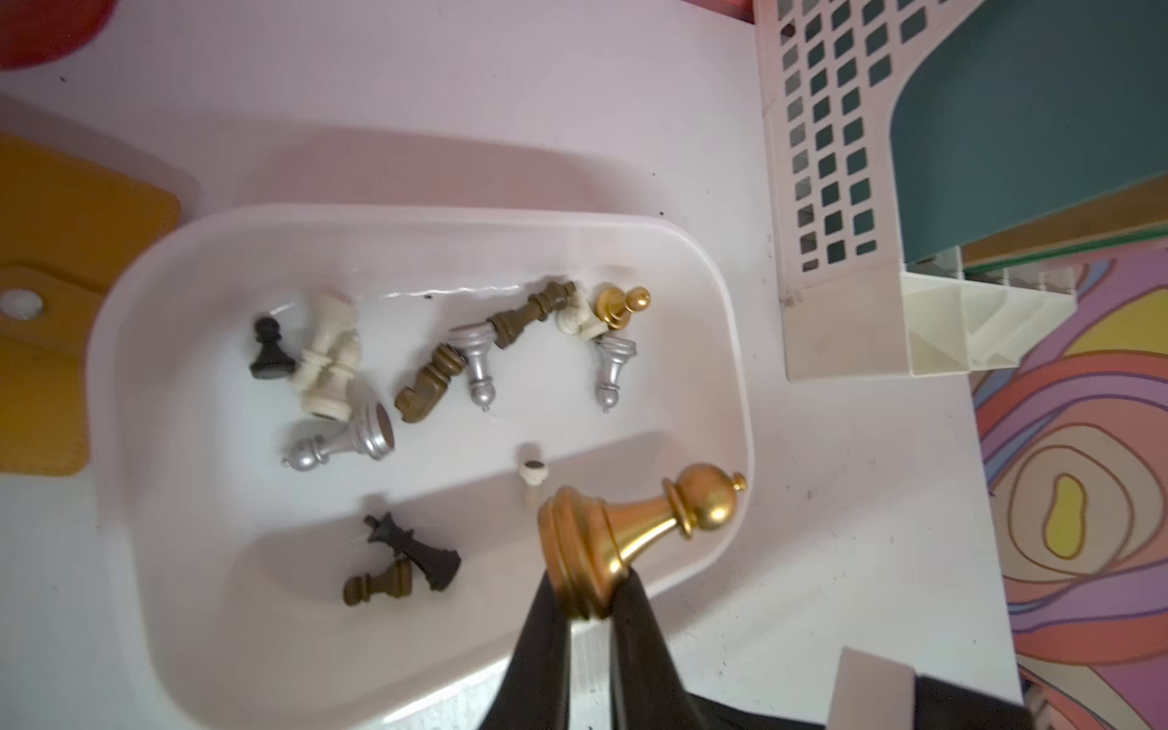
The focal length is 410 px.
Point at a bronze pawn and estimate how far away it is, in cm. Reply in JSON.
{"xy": [378, 584], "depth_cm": 18.6}
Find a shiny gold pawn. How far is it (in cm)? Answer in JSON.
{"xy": [632, 537], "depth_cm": 8.9}
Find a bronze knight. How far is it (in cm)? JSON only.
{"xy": [427, 386], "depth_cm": 19.6}
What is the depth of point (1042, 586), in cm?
49.2
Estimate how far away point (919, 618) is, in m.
0.40
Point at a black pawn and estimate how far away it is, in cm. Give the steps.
Pixel: (270, 350)
Edges: (271, 379), (277, 321)
Span in pixels = sqrt((277 - 271)^2 + (379 - 321)^2) = 58 px
True span ≈ 2.3 cm
Distance from the camera = focal length * true span / span in pixels = 410 * 2.3 / 58 = 16.3 cm
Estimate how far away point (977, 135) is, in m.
0.23
